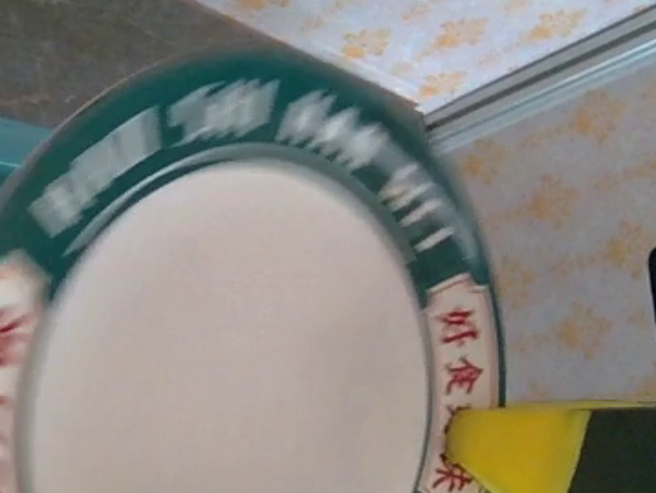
What is the direct line distance between pixel <490, 4> and pixel <92, 127>?
Options: 24.0 inches | 16.4 inches
Answer: 24.0 inches
What distance separates pixel <213, 244> from the camera?
Options: 7.4 inches | 4.9 inches
Answer: 7.4 inches
So how far away from us is pixel <644, 200> in this picture?
Options: 18.6 inches | 29.9 inches
Answer: 29.9 inches
i need the depth for pixel <147, 422>
Options: 3.2 inches | 6.8 inches
Answer: 6.8 inches
Work out how far pixel <147, 422> is from pixel <213, 244>.
Options: 4.9 inches | 7.9 inches | 3.1 inches | 1.9 inches
Answer: 1.9 inches
